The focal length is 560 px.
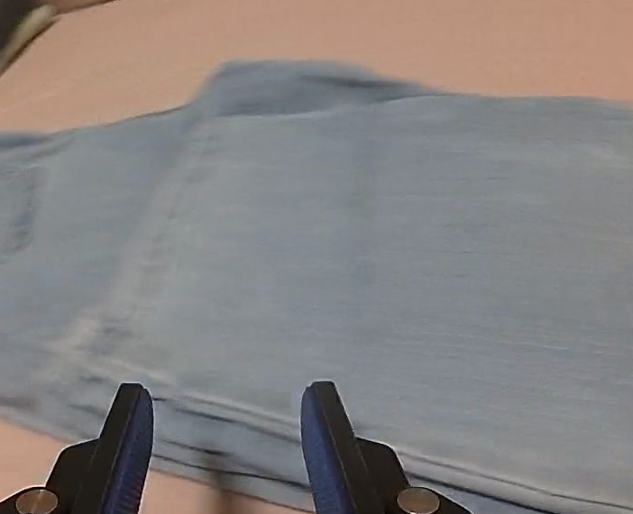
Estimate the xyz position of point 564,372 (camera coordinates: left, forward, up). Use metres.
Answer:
(-0.082, 0.168, -0.037)

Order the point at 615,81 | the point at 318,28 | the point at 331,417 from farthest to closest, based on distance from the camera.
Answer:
the point at 318,28, the point at 615,81, the point at 331,417

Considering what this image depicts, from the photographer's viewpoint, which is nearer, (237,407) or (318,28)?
(237,407)

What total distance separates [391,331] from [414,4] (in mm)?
310

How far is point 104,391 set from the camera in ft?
0.652

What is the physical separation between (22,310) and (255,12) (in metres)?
0.345

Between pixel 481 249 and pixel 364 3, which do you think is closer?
pixel 481 249

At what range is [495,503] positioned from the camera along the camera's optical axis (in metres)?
0.147

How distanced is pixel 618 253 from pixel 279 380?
0.449ft

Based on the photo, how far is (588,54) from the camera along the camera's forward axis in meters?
0.309

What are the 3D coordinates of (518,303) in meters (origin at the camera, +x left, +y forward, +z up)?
(-0.072, 0.189, -0.016)

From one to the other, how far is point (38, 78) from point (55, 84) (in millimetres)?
45

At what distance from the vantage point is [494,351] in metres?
0.179

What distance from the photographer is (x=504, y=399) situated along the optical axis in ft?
0.545

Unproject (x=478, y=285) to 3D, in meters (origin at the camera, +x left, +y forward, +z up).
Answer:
(-0.059, 0.197, -0.010)

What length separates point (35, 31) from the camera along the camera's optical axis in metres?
0.592

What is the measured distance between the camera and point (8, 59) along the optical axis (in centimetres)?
55.1

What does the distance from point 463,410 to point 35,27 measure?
0.661m

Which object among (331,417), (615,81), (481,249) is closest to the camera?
(331,417)

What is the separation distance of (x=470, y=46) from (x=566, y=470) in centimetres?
28.2

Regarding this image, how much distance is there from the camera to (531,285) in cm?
19.3

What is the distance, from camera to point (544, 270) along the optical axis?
0.196 meters

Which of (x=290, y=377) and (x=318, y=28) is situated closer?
(x=290, y=377)
